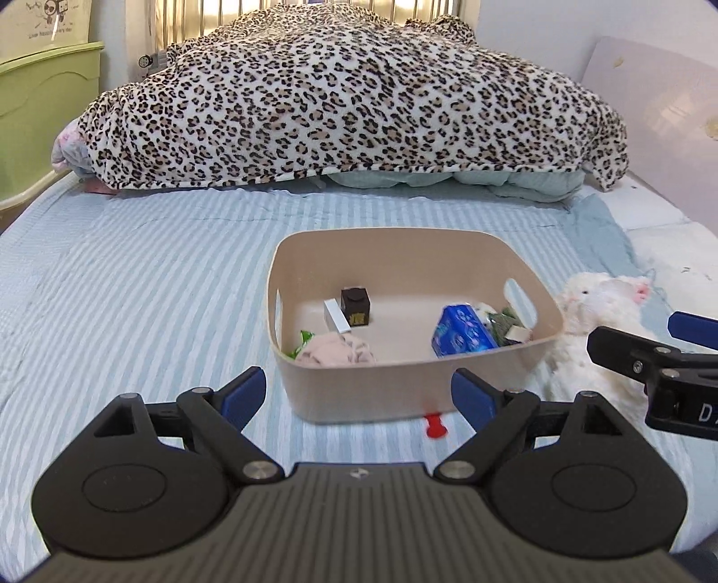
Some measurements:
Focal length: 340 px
What's the distance to the beige bin at x=404, y=390 from the camera position? Answer: 279 mm
Out of the surface at x=388, y=343 and the blue packet at x=462, y=332, which is closer in? Answer: the blue packet at x=462, y=332
Estimate the real-world distance between the pink cloth at x=337, y=351 and the blue packet at x=462, y=332. Answer: 138 mm
Seen from the camera, which is farther off, the white plush toy at x=597, y=314 or the leopard blanket at x=350, y=99? Answer: the leopard blanket
the camera and the surface at x=207, y=445 more than 110 mm apart? Answer: nope
